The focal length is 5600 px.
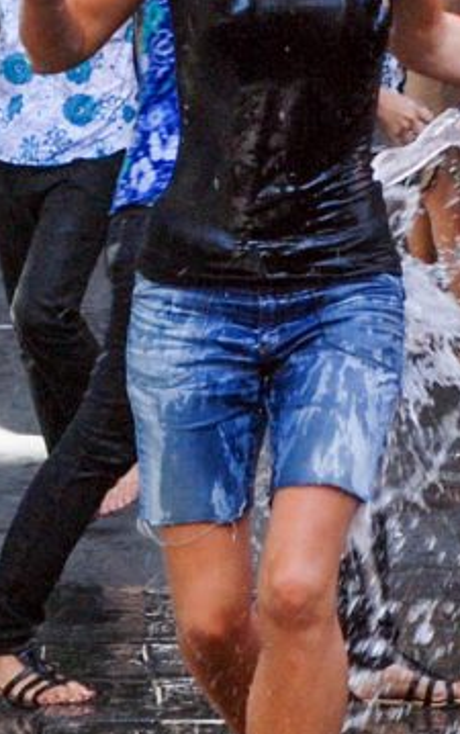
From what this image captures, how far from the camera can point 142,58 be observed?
11877 mm

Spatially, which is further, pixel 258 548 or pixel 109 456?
pixel 258 548

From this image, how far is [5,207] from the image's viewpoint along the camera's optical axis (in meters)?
13.5

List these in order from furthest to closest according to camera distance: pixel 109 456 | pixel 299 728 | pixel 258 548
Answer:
pixel 258 548 → pixel 109 456 → pixel 299 728

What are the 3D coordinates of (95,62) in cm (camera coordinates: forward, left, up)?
(1340, 32, 73)

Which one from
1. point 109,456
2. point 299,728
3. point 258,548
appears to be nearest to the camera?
point 299,728

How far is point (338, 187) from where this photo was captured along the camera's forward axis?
8988 millimetres

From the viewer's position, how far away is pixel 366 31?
884cm

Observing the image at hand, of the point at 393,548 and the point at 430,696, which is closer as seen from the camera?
the point at 430,696

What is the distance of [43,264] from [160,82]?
1.41 m

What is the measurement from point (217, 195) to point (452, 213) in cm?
1053

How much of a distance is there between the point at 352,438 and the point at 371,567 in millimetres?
3575

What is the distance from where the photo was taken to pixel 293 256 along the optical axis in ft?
29.2

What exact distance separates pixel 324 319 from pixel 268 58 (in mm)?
447

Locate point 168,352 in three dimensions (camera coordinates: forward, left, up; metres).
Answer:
(9.01, 0.10, 0.02)

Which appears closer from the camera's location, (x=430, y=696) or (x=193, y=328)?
(x=193, y=328)

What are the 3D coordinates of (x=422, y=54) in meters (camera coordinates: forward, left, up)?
(9.51, -0.33, 0.53)

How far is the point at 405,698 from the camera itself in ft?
39.8

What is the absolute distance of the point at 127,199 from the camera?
40.2 ft

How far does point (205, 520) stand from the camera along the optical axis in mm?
9014

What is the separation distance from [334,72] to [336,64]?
1 centimetres

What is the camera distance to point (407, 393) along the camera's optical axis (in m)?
15.8

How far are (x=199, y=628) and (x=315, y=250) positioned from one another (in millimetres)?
675
